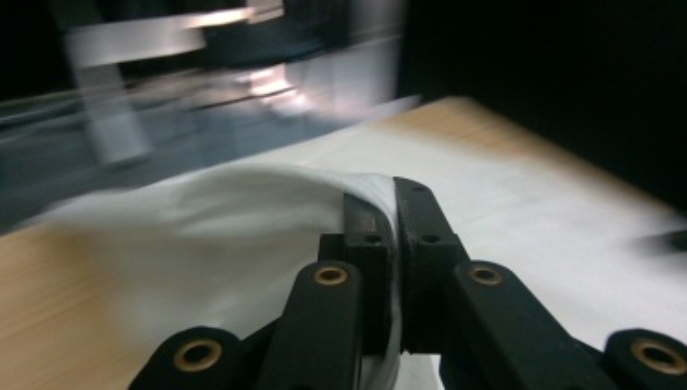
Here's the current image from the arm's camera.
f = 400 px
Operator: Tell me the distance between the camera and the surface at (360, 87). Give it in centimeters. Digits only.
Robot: 223.2
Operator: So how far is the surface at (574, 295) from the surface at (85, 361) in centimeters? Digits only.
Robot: 45.1
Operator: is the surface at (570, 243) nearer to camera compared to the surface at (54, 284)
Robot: No.
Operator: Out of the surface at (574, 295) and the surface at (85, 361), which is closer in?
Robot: surface at (85, 361)
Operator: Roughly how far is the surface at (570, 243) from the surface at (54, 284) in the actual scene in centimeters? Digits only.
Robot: 54.6
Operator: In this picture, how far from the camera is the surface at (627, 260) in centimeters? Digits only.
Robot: 44.6
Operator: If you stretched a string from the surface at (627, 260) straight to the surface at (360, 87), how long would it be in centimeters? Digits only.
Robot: 192.4
